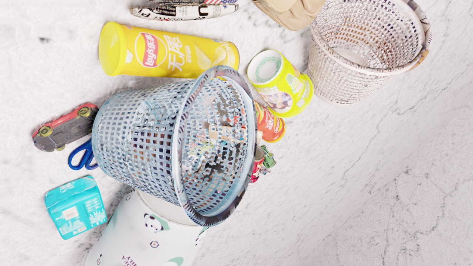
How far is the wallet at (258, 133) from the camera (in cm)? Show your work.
Opposite edges: (209, 130), (262, 137)
Physical size across the line of sight ~ 11.9 cm
Apparent size = sqrt((262 - 209)**2 + (137 - 130)**2) = 53 px
Focal length ~ 340 px
Depth = focal length * physical size / apparent size = 340 * 11.9 / 53 = 76.3 cm
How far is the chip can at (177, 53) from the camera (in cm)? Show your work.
Opposite edges: (98, 46), (237, 70)
Physical size across the line of sight ~ 21.8 cm
Apparent size = sqrt((237 - 98)**2 + (70 - 46)**2) = 141 px
Depth = focal length * physical size / apparent size = 340 * 21.8 / 141 = 52.6 cm
